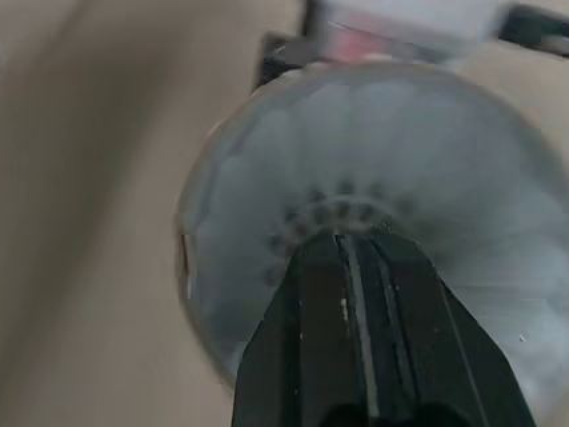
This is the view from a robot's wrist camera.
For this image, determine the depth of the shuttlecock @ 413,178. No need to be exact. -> 100 millimetres from the camera.
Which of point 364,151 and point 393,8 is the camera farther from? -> Point 393,8 lies farther out.
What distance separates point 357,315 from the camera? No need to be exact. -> Depth: 66 millimetres.
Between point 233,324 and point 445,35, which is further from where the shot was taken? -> Probably point 445,35.
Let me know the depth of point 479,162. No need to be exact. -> Close to 94 millimetres.
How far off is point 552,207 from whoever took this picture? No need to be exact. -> Around 91 millimetres.
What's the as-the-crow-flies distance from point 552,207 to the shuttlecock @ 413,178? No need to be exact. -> Around 25 millimetres, point to point.
